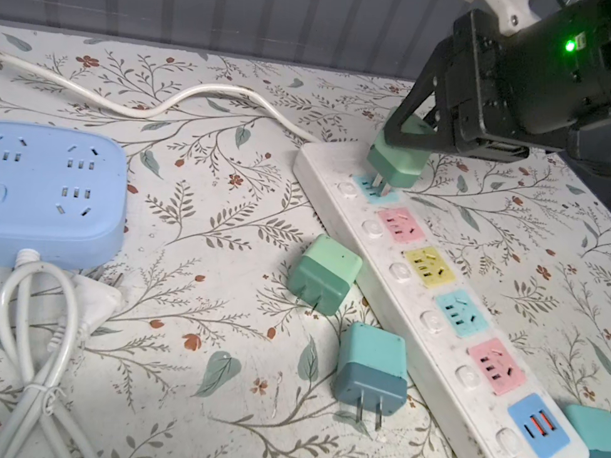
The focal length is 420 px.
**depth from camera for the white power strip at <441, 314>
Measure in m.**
0.299

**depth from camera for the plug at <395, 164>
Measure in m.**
0.335

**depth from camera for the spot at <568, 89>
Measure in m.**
0.225

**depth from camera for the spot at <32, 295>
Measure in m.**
0.248

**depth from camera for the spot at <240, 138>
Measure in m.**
0.411

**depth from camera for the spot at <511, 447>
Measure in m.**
0.245

